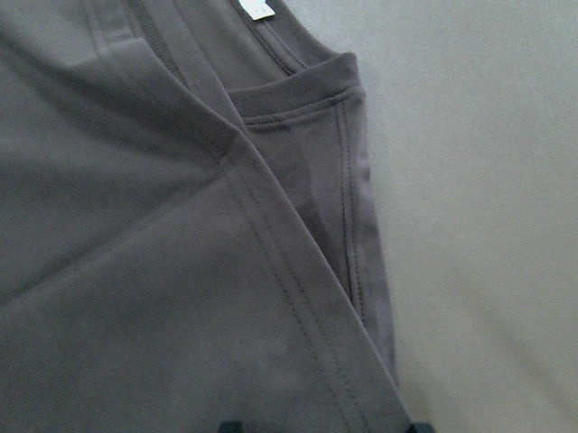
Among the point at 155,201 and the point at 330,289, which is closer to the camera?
the point at 330,289

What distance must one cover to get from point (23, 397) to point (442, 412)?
163 millimetres

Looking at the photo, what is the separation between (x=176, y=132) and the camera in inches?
7.53

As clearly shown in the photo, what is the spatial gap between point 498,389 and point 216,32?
0.21 m

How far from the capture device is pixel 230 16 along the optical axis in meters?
0.22

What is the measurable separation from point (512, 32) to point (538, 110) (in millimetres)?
45

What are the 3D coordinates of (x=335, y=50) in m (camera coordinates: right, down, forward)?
(0.023, -0.083, 0.209)

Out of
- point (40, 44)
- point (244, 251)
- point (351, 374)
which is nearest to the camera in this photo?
point (351, 374)

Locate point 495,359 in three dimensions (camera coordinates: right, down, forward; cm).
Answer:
(7.7, 5.4, 15.7)

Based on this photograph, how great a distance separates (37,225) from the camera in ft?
0.62

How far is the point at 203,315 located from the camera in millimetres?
172

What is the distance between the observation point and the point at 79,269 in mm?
181

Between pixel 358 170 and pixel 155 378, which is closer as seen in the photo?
pixel 155 378

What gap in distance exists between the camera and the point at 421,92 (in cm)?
19.6

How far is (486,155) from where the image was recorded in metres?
0.18

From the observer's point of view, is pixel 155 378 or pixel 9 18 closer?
pixel 155 378

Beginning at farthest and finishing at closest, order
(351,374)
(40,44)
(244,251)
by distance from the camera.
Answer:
(40,44), (244,251), (351,374)

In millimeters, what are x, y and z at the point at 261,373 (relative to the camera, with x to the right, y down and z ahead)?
(-11, 60, 160)

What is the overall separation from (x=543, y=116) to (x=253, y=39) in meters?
0.14

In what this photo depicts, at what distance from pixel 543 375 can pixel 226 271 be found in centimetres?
12.8

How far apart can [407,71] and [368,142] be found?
0.04 metres

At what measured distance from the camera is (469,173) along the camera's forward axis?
0.595ft

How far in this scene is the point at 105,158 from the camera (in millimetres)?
197
